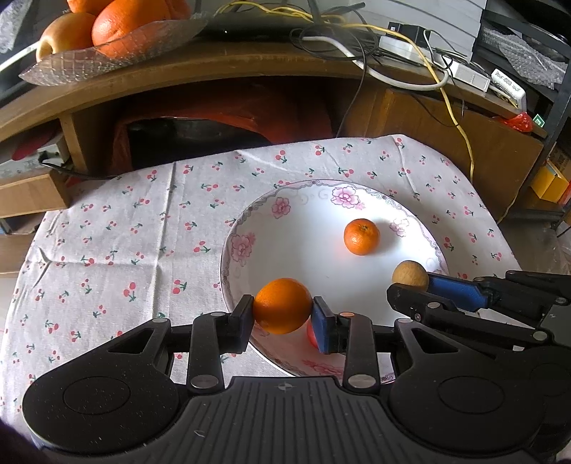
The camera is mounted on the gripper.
Question: Please determine how far apart the orange near (283, 305) and the surface at (317, 359) are. (in cm)
If something is missing from the image, reply "can't see it".
Answer: 5.5

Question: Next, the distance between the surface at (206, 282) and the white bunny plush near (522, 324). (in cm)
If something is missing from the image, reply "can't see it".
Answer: can't see it

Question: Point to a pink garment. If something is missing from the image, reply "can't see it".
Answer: can't see it

